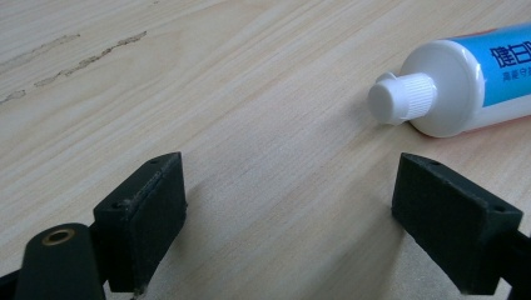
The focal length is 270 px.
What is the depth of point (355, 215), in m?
0.103
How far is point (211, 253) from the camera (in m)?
0.097
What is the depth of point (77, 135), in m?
0.120
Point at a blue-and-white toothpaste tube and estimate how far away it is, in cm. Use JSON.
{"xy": [460, 90], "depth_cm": 9.3}
